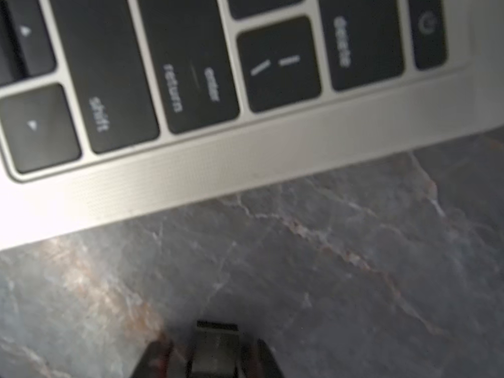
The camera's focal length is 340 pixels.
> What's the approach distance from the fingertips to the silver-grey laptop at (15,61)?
1.2cm forward.
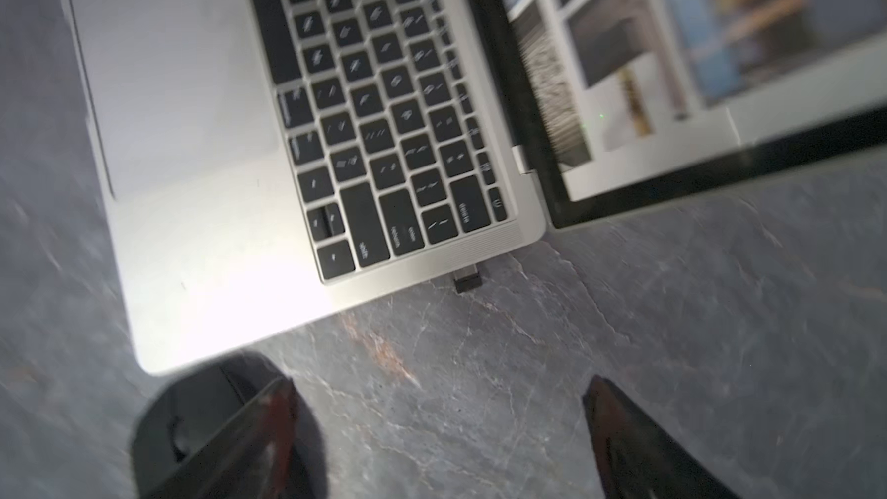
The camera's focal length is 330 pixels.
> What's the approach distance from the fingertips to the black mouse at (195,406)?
3.7cm forward.
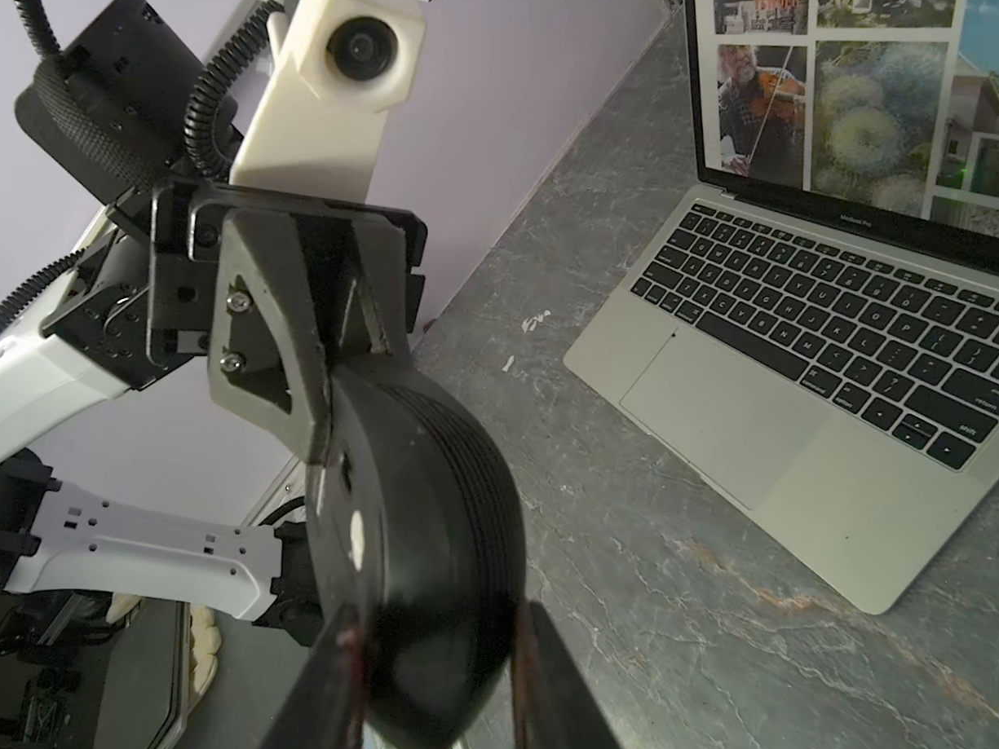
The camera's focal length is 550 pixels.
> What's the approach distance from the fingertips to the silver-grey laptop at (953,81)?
27.7cm forward.
